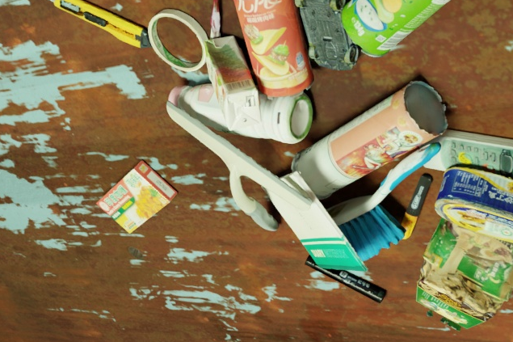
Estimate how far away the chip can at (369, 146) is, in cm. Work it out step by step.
Edge pixels: (307, 184), (441, 98)
Real span across the line of sight ≈ 19.3 cm
Span in pixels = √((441 - 307)² + (184 - 98)²) = 159 px
Focal length ≈ 740 px
Depth = focal length · real span / span in pixels = 740 · 19.3 / 159 = 89.8 cm
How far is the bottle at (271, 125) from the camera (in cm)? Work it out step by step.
Edge pixels: (168, 100), (313, 115)
Real span across the line of sight ≈ 18.7 cm
Span in pixels = √((313 - 168)² + (115 - 100)²) = 146 px
Depth = focal length · real span / span in pixels = 740 · 18.7 / 146 = 94.8 cm
